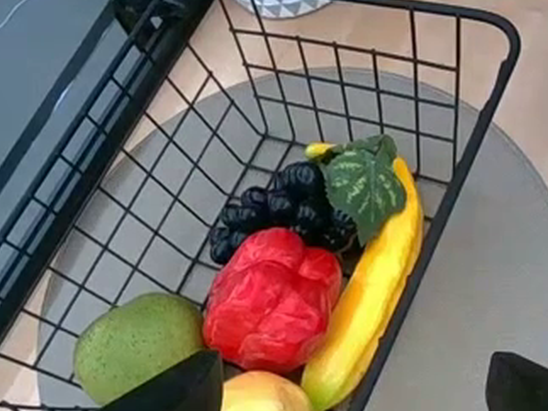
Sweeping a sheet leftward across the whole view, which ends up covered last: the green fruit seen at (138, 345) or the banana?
The green fruit

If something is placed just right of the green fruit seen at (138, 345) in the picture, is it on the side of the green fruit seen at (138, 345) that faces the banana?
Yes

